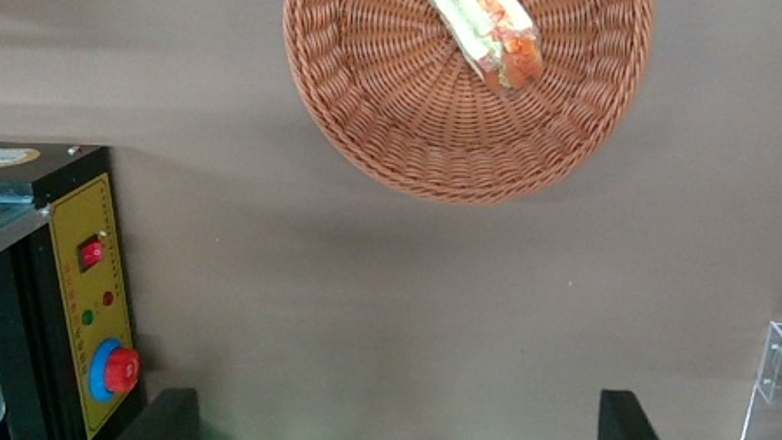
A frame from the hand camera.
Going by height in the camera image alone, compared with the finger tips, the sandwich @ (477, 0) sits higher.
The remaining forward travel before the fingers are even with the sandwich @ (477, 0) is 344 millimetres.
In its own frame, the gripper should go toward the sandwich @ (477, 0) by 30 millimetres right and 127 millimetres up.
